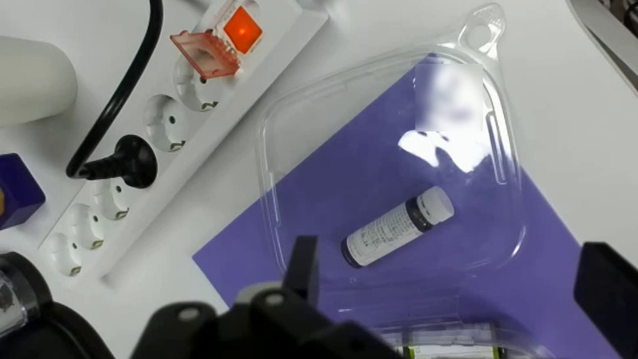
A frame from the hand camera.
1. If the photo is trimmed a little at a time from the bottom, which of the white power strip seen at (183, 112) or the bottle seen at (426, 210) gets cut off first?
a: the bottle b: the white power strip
a
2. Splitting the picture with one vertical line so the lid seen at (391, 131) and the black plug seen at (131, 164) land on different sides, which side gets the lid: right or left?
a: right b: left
a
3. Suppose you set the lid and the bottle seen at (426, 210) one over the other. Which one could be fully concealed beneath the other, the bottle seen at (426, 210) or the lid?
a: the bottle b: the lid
a
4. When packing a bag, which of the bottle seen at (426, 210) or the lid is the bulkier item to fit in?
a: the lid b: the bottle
a
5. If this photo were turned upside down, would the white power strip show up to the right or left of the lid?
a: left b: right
b
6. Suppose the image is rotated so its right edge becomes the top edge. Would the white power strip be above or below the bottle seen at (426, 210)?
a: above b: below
b
